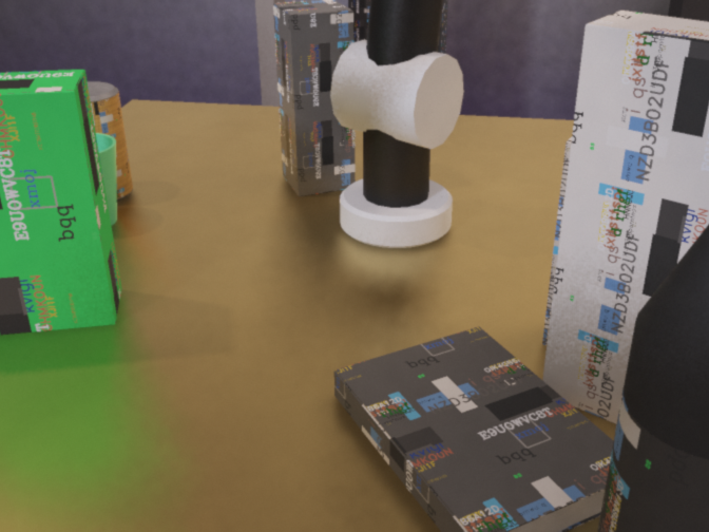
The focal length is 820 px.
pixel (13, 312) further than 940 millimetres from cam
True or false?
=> False
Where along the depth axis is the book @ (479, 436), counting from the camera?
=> 534 millimetres
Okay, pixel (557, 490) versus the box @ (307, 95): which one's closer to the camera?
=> Pixel (557, 490)
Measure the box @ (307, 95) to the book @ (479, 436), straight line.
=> 479 millimetres
